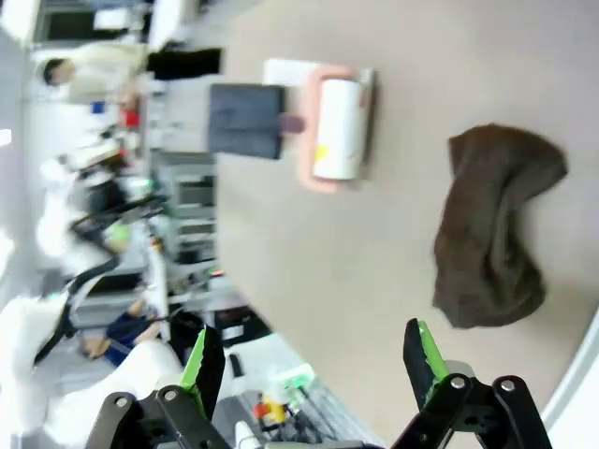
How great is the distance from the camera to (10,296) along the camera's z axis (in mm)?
3060

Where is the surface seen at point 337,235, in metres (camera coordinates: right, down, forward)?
(0.047, 0.006, 0.428)

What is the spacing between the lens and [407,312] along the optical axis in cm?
33.7

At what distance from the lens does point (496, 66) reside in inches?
8.92

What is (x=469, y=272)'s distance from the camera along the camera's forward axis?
0.722 feet

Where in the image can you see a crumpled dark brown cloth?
[492,224]

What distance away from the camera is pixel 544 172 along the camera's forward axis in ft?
0.649

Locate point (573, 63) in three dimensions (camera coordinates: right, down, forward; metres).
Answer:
(0.201, -0.123, 0.170)

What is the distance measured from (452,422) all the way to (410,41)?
13.22 inches

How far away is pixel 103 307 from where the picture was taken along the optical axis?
176.87 inches

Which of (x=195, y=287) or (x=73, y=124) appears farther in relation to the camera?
(x=73, y=124)

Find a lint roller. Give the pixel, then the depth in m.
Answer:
(300, 125), 0.355 m

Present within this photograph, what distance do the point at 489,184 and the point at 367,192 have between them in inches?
6.93

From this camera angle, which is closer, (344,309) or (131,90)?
(344,309)

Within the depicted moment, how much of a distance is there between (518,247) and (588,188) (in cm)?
7.4

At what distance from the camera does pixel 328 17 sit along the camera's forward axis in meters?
0.391

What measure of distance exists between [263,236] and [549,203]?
46.8 cm

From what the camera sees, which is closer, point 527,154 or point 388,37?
point 527,154

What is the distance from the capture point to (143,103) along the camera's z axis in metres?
1.784
